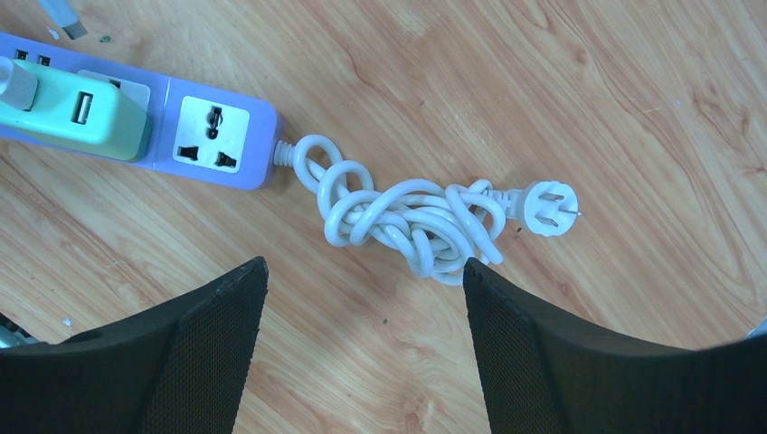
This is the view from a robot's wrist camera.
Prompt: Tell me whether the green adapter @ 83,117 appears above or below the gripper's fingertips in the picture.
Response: above

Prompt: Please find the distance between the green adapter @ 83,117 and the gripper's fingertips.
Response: roughly 12.4 cm

